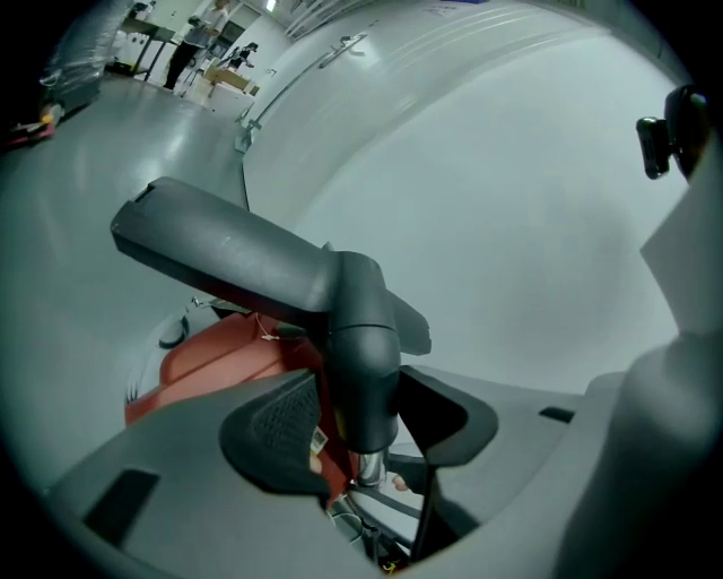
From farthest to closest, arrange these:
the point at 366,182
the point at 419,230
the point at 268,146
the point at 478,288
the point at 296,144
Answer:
the point at 268,146 > the point at 296,144 > the point at 366,182 > the point at 419,230 > the point at 478,288

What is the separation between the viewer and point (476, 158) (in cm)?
24.7

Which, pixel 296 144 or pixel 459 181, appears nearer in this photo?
pixel 459 181

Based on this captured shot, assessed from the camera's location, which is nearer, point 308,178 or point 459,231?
point 459,231

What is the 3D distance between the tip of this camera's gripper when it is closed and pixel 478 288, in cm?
24.0

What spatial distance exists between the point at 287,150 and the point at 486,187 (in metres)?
0.769

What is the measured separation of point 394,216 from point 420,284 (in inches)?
5.89

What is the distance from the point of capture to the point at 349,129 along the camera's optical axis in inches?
16.25

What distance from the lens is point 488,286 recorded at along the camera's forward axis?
0.243 meters

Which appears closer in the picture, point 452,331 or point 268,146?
point 452,331

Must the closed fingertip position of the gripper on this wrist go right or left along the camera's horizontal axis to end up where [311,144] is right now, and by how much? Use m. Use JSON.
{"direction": "left", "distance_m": 0.190}

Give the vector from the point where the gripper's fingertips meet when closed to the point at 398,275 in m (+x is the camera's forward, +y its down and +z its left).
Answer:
(0.217, -0.076, -0.065)

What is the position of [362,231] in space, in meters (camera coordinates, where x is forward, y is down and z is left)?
(0.374, -0.126, -0.002)

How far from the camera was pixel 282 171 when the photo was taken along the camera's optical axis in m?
0.591

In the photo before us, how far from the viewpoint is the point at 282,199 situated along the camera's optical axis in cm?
56.6

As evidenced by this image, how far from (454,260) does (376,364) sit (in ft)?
0.865

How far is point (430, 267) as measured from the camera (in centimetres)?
29.5

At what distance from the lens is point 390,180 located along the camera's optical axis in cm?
34.2

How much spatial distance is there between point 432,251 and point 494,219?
0.124m

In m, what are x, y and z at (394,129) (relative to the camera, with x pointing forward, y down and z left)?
(0.336, -0.399, -0.086)

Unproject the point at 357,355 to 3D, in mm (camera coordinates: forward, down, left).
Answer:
(78, 33, 2)

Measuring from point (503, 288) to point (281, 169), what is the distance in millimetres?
841

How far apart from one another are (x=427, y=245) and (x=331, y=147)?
448 mm

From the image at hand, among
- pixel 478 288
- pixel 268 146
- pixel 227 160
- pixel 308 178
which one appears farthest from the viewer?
pixel 227 160

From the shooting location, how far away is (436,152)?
0.287 metres

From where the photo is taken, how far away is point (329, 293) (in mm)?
94

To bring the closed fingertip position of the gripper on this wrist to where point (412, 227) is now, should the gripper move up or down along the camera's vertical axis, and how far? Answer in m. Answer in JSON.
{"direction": "up", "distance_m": 0.168}
